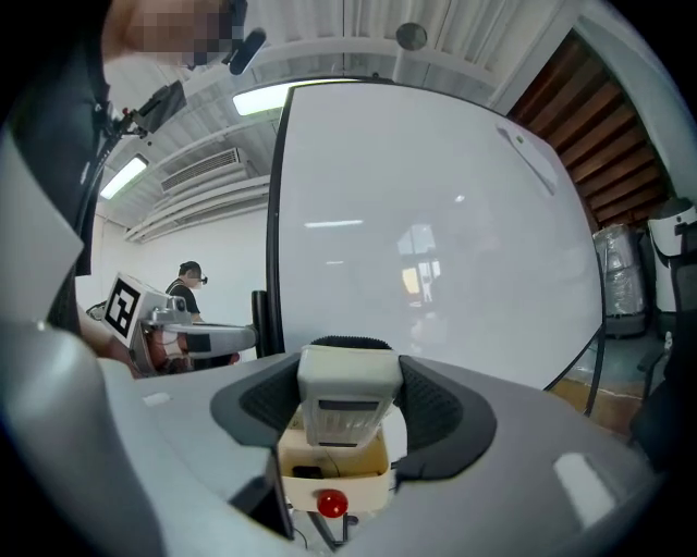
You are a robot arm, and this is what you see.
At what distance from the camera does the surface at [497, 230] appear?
~25.1cm
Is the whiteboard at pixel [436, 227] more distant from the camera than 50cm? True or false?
False
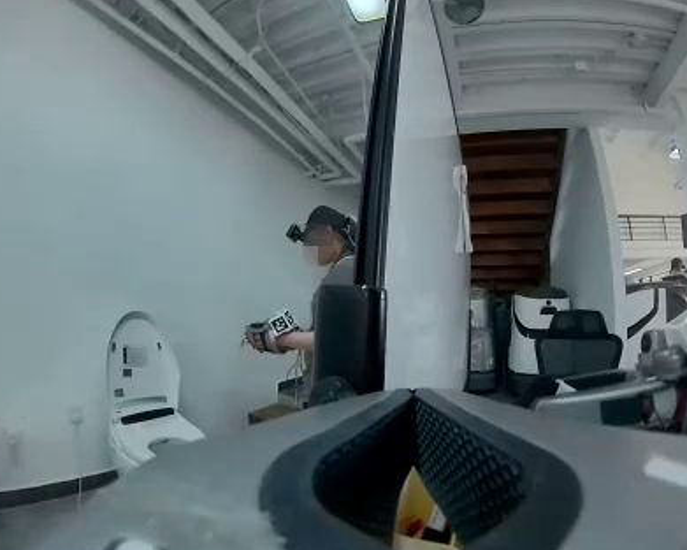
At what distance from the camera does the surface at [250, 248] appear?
~221.1cm
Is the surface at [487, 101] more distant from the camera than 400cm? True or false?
False
